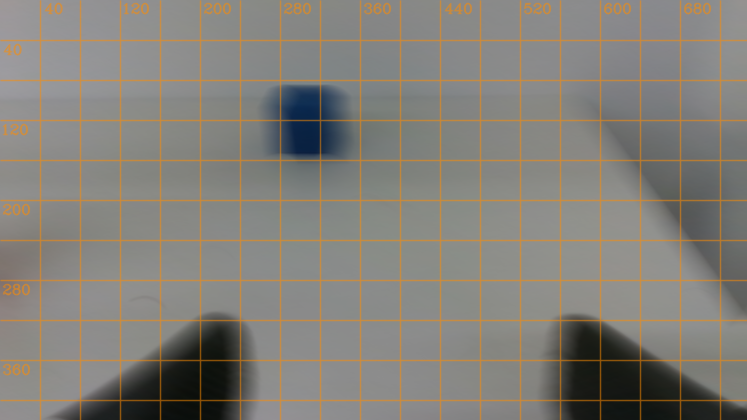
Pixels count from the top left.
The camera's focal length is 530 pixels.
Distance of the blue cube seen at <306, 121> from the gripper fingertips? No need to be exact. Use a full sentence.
Right now, the blue cube seen at <306, 121> is 403 mm from the gripper tips.
